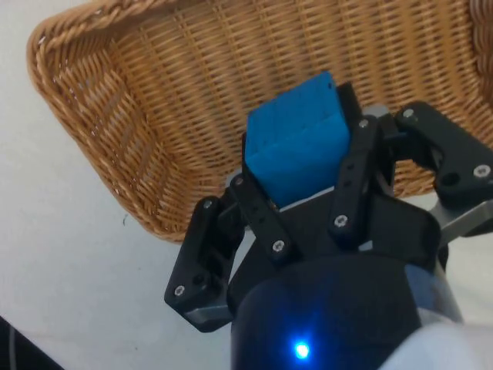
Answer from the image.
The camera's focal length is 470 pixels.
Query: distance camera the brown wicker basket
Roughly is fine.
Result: Roughly 352 mm from the viewpoint.
